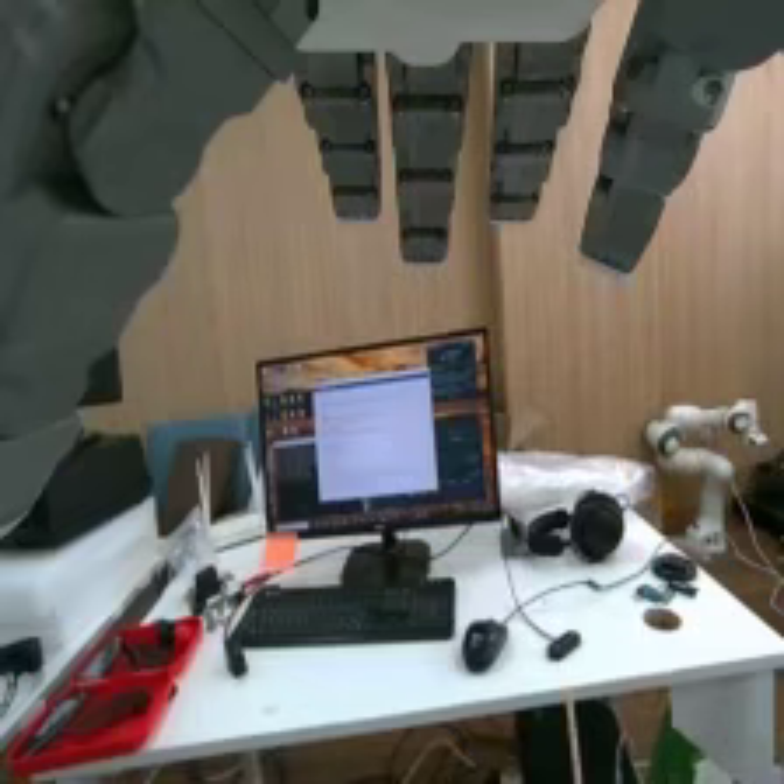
How wide does the monitor at pixel x=376, y=439 measure? Give it in cm. No need to be exact. Use a full sentence. -> Width-wise, the monitor at pixel x=376, y=439 comes in at 51 centimeters.
What distance separates the keyboard at pixel x=348, y=614 from the monitor at pixel x=376, y=439? Give it in cm. No need to be exact. Use a full sentence. -> Taking depth into account, the keyboard at pixel x=348, y=614 and the monitor at pixel x=376, y=439 are 29 centimeters apart.
Looking at this photo, what's the depth of the monitor at pixel x=376, y=439? Give it in cm. No need to be exact. Use a full sentence. -> Seen from the camera, the monitor at pixel x=376, y=439 lies at a depth of 107 centimeters.
